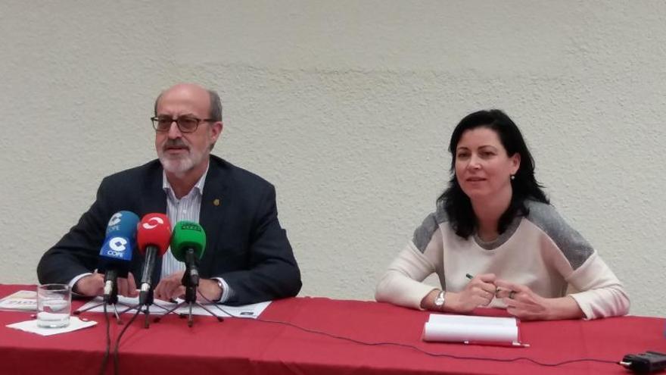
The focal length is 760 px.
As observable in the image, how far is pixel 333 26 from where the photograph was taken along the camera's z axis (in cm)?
390

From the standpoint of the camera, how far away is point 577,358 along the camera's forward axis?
73.6 inches

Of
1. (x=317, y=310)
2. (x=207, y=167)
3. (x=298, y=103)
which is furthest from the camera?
(x=298, y=103)

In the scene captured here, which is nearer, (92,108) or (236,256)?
(236,256)

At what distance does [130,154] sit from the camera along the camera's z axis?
4.07 metres

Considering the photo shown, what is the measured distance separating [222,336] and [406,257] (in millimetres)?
934

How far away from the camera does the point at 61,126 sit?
4113 mm

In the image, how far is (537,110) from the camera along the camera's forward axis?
3771 mm

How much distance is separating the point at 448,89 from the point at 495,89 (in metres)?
0.23

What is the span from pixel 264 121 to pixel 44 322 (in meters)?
2.08

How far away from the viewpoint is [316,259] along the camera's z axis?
4.00 meters

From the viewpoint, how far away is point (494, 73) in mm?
3787

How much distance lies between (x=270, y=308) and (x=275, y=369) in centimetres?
57

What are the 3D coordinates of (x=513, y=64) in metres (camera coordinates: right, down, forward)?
(0.89, -0.61, 3.77)

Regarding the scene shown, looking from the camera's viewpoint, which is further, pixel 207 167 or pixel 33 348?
pixel 207 167

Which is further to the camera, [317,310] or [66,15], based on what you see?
[66,15]

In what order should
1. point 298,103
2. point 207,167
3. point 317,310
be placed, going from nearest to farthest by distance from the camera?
point 317,310
point 207,167
point 298,103

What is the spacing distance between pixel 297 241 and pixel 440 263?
136cm

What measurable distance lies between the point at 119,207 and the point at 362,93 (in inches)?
61.3

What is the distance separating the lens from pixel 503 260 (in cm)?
262

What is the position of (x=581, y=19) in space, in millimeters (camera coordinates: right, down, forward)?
(1213, -820, 3723)

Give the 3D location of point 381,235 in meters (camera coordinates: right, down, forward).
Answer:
(0.25, 0.25, 3.93)

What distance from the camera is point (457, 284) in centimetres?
265
